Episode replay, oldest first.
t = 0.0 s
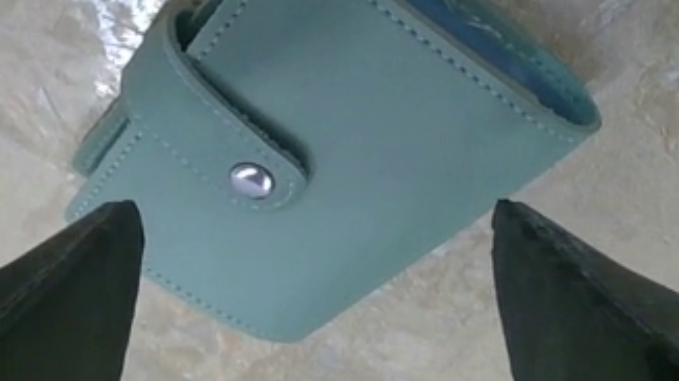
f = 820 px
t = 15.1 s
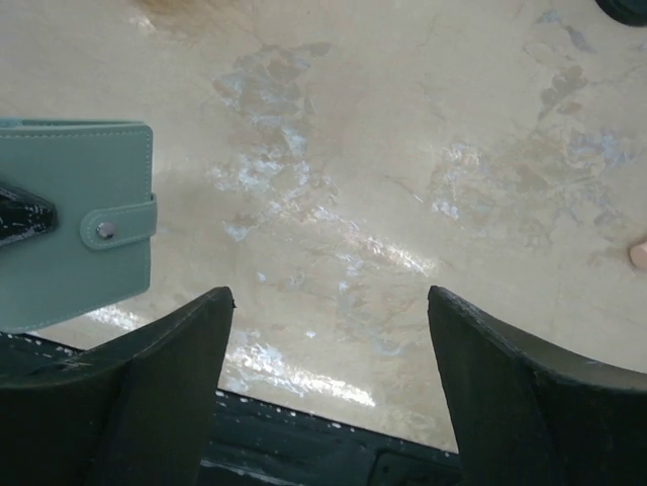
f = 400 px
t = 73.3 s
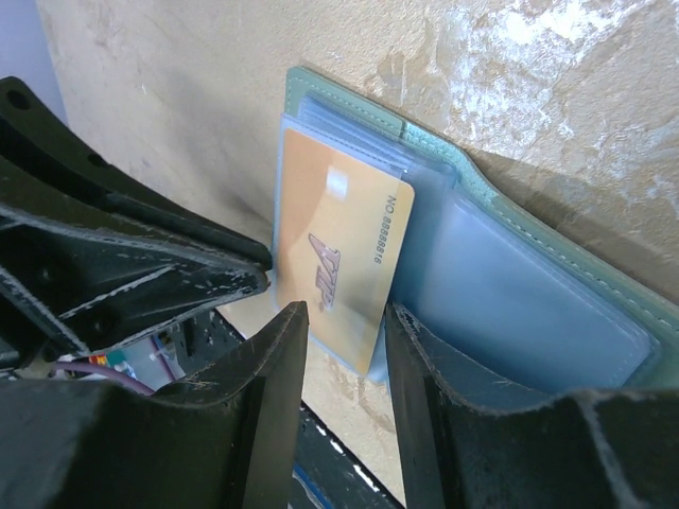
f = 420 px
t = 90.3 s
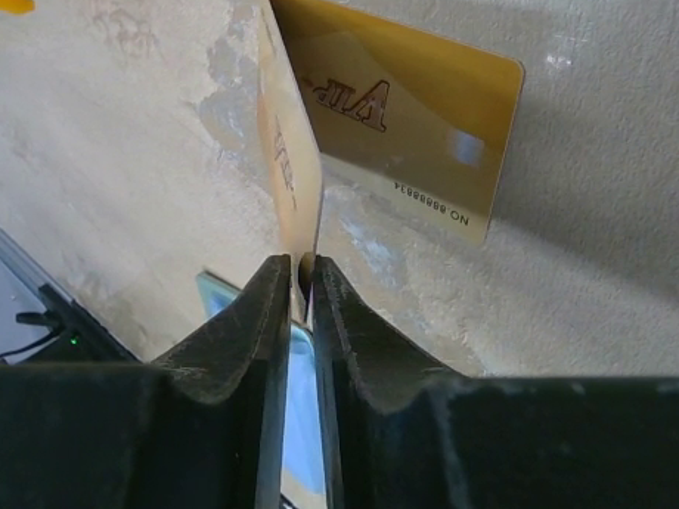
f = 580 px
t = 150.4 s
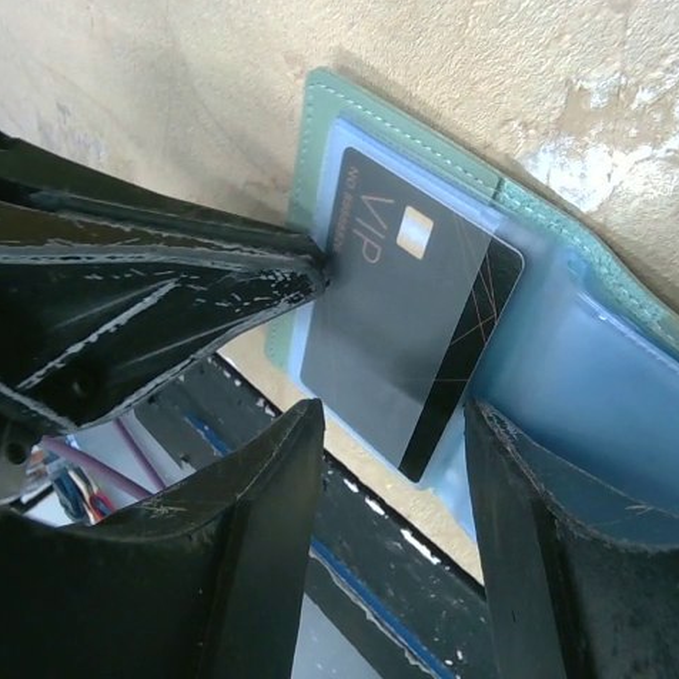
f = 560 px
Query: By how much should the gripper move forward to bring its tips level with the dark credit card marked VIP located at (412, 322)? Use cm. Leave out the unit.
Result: 1.4
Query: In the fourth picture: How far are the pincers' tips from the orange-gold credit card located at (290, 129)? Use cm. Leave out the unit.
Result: 3.6
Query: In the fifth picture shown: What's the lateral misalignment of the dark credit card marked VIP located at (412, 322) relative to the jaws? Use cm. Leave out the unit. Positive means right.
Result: 0.6
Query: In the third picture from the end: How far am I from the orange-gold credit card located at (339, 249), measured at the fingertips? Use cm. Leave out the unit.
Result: 3.1
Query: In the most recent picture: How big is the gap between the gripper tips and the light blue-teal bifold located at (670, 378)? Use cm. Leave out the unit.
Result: 7.2
